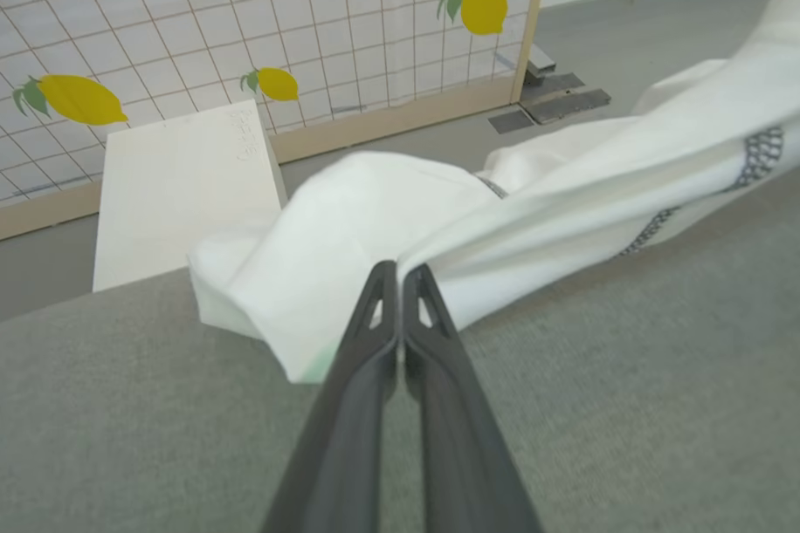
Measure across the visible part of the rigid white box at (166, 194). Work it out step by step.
Physical span ≈ 22.9 cm
Opposite edges: (100, 213), (277, 164)
Apparent span = √((277 - 100)² + (213 - 164)²) = 184 px
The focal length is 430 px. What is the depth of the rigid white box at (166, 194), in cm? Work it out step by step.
Depth = focal length · physical span / apparent span = 430 · 22.9 / 184 = 53.5 cm
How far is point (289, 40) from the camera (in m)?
0.593
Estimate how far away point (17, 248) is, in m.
0.680
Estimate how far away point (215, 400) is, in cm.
16.7
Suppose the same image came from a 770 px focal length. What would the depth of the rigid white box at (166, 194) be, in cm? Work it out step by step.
Depth = focal length · physical span / apparent span = 770 · 22.9 / 184 = 95.8 cm
